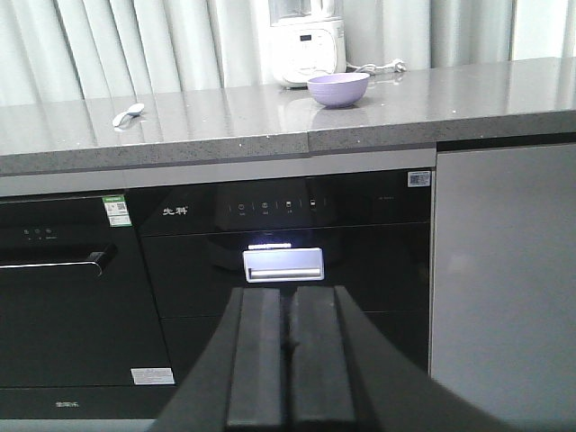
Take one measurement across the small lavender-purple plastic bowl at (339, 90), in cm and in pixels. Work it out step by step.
Actual size ≈ 11.8 cm
Edge pixels: (309, 90), (365, 90)
Size in pixels = 365 - 309 = 56 px
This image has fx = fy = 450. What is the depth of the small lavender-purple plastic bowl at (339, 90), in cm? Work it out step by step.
Distance from the camera = focal length · actual size / size in pixels = 450 · 11.8 / 56 = 94.8 cm
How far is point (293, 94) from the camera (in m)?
1.19
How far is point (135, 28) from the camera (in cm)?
138.9
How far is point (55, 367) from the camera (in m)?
1.08
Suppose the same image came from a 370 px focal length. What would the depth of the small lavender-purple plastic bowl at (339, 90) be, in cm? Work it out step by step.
Distance from the camera = focal length · actual size / size in pixels = 370 · 11.8 / 56 = 78.0 cm
